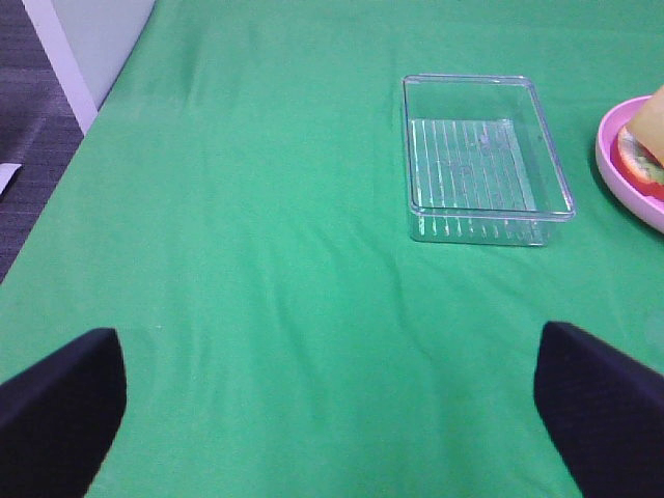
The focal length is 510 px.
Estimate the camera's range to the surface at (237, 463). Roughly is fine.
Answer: About 339 mm.
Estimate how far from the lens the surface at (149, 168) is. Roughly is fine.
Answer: 515 mm.
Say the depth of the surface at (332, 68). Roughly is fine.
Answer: I'd estimate 631 mm.
